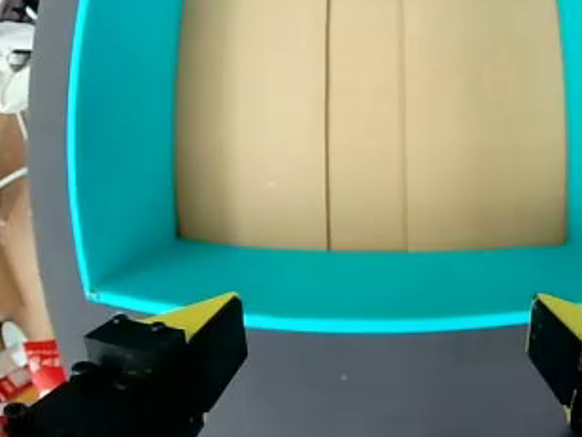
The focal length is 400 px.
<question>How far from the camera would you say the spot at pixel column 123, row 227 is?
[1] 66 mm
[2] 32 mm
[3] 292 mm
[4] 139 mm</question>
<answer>3</answer>
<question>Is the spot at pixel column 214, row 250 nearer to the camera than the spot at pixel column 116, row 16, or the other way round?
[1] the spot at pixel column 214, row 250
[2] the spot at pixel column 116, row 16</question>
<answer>2</answer>
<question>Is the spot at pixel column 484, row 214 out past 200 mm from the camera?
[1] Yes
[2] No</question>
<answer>1</answer>
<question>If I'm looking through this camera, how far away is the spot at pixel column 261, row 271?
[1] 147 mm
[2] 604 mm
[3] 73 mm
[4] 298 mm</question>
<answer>4</answer>
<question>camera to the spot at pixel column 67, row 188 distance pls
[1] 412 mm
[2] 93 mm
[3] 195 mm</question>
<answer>1</answer>
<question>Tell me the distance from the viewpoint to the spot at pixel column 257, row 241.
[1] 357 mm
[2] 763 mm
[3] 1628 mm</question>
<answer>1</answer>
